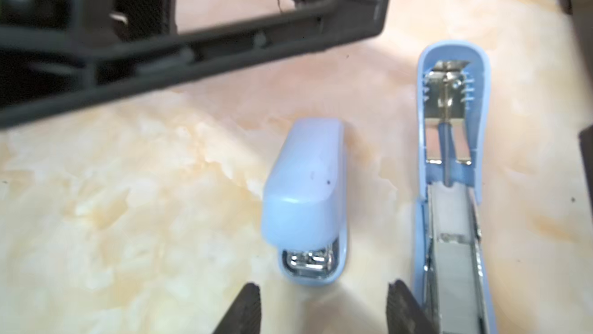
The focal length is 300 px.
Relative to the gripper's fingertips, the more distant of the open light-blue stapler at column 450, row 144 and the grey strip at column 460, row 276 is the open light-blue stapler.
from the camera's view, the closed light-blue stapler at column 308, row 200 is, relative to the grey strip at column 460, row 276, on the left.
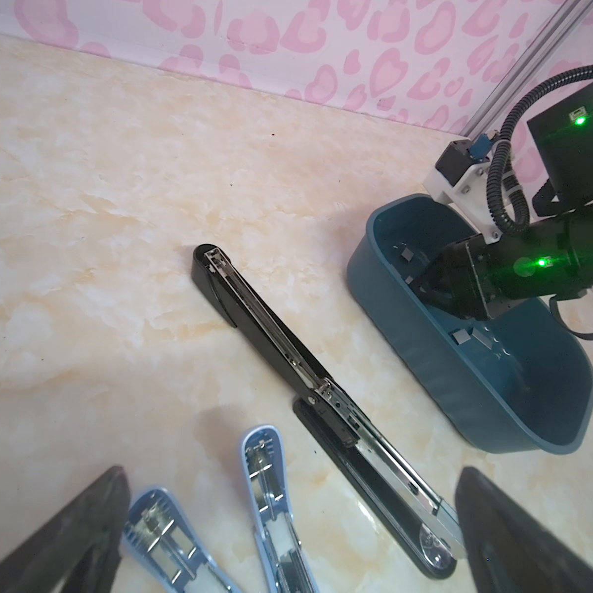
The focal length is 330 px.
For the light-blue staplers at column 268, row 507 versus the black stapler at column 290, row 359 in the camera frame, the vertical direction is down.
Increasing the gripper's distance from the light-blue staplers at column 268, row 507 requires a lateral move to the right.
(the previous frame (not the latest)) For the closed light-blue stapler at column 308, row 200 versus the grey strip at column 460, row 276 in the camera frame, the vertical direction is up.
